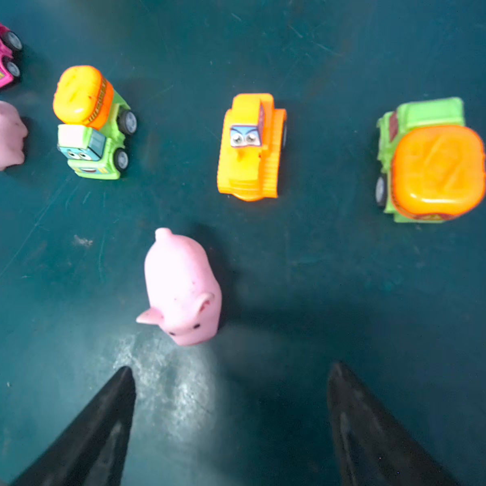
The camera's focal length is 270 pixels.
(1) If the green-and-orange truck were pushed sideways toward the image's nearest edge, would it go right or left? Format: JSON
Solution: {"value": "right"}
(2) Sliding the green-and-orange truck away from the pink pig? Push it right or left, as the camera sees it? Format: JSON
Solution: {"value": "right"}
